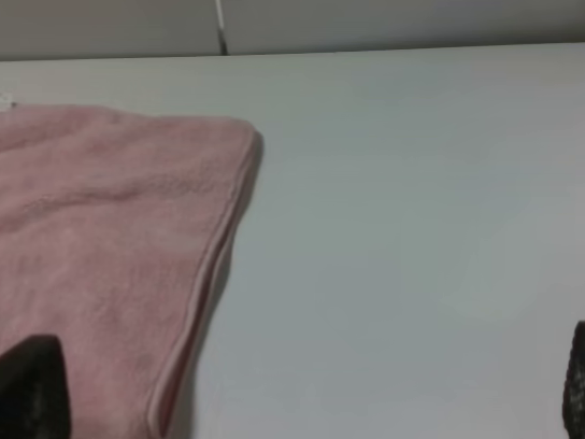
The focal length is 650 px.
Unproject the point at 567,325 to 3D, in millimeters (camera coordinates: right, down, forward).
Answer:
(179, 69, 430)

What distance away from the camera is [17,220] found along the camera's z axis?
0.509 m

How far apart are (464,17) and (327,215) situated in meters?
0.333

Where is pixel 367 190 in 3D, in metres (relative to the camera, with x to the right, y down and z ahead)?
(0.061, -0.023, 0.531)

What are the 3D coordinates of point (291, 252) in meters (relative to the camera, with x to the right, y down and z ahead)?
(0.000, 0.024, 0.487)

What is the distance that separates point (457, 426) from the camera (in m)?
0.384

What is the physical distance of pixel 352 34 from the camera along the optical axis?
0.727 m

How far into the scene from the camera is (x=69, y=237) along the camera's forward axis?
1.626 ft

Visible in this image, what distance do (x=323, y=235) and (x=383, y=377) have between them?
0.128m

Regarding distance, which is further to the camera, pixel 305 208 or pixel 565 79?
pixel 565 79

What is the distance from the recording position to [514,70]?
0.650 metres

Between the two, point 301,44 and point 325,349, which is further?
point 301,44

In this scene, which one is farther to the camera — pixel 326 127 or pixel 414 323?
pixel 326 127

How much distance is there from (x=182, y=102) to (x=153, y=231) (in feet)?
0.633

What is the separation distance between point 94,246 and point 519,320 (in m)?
0.305

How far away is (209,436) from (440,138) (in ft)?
1.069

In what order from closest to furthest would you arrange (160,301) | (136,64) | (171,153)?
1. (160,301)
2. (171,153)
3. (136,64)

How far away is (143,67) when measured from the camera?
70.4 centimetres

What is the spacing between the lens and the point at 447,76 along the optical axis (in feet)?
2.126

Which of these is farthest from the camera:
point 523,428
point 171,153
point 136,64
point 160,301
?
point 136,64

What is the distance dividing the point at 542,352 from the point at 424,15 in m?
0.423

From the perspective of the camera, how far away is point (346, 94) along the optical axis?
2.082 feet

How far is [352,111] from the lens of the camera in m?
0.612
